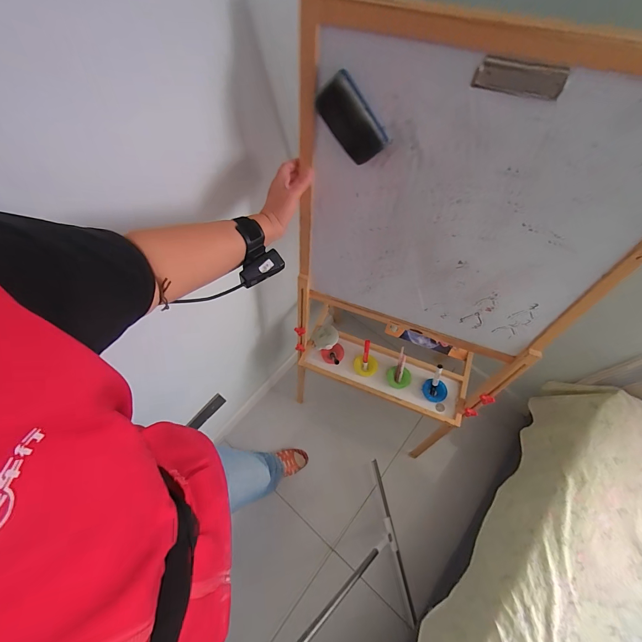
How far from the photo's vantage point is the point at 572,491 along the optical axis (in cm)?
76.8

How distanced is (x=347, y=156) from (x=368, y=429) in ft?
3.901

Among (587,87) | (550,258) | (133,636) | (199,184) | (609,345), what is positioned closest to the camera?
(133,636)

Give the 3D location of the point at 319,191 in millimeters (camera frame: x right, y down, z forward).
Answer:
(-3, -221, 539)

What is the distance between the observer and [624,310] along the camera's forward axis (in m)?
0.745

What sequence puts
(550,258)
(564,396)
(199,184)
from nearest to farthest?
(550,258)
(199,184)
(564,396)

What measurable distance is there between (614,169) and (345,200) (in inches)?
14.04

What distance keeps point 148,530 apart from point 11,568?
102mm

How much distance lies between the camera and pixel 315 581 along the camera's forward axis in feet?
3.508

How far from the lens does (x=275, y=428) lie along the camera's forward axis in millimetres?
1484

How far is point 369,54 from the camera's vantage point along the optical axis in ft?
1.319

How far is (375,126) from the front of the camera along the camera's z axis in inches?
16.63

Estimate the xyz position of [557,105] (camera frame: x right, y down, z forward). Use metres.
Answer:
(0.272, -0.248, 0.361)

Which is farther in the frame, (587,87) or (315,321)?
(315,321)

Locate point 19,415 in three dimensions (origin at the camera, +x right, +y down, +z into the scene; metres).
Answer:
(-0.166, 0.052, 0.173)

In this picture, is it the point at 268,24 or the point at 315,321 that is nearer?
the point at 268,24

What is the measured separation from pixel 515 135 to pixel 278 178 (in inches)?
13.08

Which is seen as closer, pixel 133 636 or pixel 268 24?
pixel 133 636

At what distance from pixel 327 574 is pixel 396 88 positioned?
53.31 inches

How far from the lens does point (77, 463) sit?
20.4 centimetres

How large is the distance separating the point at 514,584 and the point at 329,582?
0.618 meters

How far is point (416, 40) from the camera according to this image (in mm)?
378

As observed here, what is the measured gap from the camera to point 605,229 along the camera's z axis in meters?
0.442
